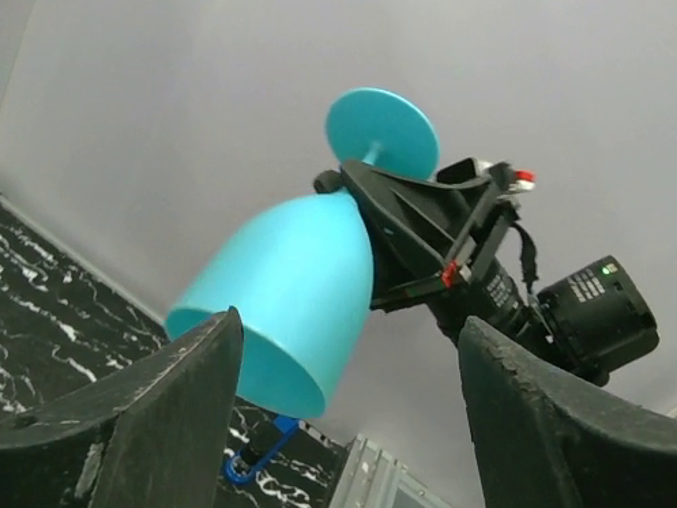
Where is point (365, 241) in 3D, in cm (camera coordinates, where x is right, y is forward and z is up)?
(1.4, 27.1, 0.6)

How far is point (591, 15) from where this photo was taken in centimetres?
53.9

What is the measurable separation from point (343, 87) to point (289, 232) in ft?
1.438

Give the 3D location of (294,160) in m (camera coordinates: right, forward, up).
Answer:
(-0.056, 0.693, 0.121)

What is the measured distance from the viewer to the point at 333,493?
0.732 meters

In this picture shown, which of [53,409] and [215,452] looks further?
[215,452]

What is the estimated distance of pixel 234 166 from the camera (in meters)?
0.722

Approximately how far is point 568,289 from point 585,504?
12.02 inches

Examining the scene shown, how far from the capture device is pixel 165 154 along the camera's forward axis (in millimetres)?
750

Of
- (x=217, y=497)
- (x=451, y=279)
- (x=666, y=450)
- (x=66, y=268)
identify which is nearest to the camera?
(x=666, y=450)

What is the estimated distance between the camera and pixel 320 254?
240 millimetres

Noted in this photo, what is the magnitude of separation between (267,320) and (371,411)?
0.654 m

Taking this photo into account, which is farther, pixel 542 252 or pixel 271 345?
pixel 542 252

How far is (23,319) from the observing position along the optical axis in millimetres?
676

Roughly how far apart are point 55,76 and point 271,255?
70.7 cm

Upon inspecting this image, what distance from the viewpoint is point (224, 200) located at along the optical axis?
0.746 metres

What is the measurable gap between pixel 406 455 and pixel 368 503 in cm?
11.4

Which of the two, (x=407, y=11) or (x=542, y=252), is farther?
(x=542, y=252)

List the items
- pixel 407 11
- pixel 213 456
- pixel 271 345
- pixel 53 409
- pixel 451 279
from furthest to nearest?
pixel 407 11 → pixel 451 279 → pixel 271 345 → pixel 213 456 → pixel 53 409

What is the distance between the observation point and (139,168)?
2.529 ft

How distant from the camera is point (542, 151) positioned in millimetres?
603

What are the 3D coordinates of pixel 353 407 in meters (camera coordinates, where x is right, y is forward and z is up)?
(0.024, 0.824, -0.238)

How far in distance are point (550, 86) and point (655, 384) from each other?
16.26 inches
